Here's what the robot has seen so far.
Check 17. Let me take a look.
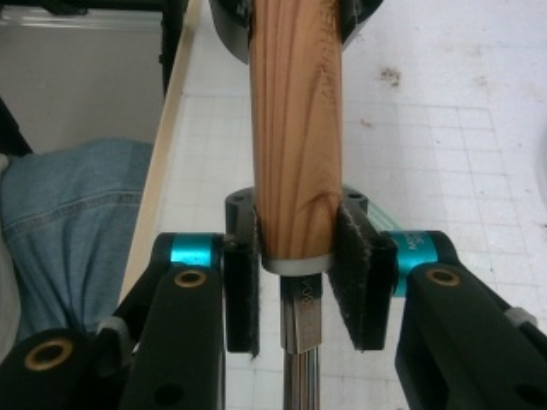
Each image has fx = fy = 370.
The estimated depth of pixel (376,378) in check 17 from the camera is 0.206 m.
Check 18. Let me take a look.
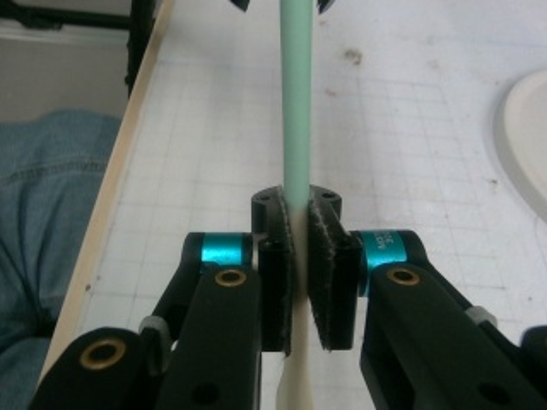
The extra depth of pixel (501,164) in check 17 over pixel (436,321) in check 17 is 0.209 m.
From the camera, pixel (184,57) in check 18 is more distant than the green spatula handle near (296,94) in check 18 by 0.219 m.
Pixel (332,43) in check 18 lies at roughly 0.340 m from the camera.
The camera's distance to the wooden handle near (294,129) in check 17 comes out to 0.085 m.
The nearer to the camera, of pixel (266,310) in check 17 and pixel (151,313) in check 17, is pixel (151,313) in check 17.
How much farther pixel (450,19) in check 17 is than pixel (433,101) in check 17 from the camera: 0.045 m.
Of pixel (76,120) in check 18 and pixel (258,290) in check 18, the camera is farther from pixel (76,120) in check 18.
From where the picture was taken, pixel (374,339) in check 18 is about 0.075 m away.
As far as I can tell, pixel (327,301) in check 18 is 0.084 m from the camera.
